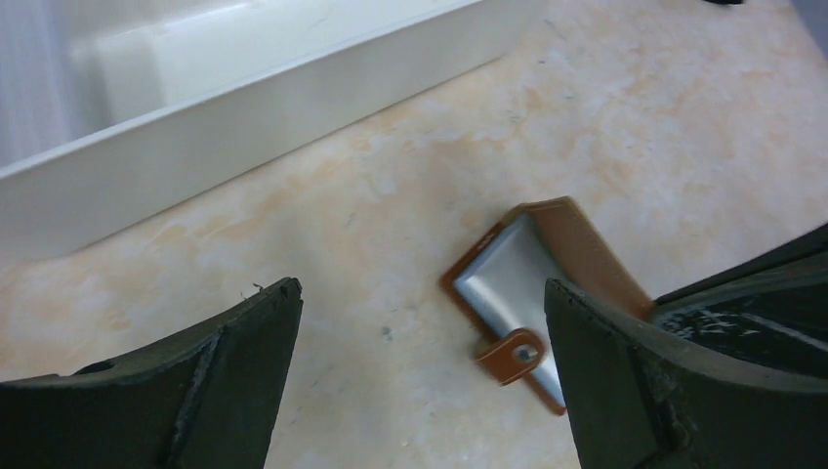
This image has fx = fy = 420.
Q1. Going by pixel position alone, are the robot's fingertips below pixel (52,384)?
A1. No.

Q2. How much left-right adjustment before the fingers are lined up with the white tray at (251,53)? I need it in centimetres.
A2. Just about 10 cm left.

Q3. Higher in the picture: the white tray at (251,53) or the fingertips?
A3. The white tray at (251,53) is higher in the picture.

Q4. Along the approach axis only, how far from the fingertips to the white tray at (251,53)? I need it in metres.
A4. 0.15 m in the pointing direction.

